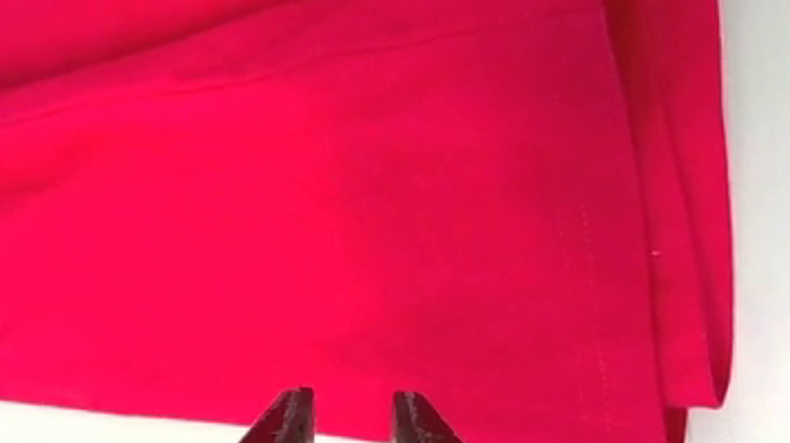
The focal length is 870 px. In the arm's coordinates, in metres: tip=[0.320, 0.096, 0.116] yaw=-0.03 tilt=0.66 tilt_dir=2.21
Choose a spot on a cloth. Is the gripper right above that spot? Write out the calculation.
Cloth: pixel (186, 94)
Where the gripper would land: (510, 251)
Gap right in the picture ≈ -0.087 m
Gap up in the picture ≈ 0.037 m
Picture right, in the arm's axes = (cos(yaw), sin(yaw)) = (cos(-0.03), sin(-0.03)) = (1.000, -0.030)
Picture up, in the arm's axes = (-sin(yaw), cos(yaw)) = (0.030, 1.000)
Move = gap right · picture right + gap up · picture up = -0.087 · (1.000, -0.030) + 0.037 · (0.030, 1.000) = (-0.086, 0.040) m
New position = tip + move = (0.320, 0.096) + (-0.086, 0.040) = (0.234, 0.136) m
Distance to move = √((-0.086)² + 0.040²) = 0.095 m
Lined up (within 0.02 m)? 0.095 ≥ 0.02, so no
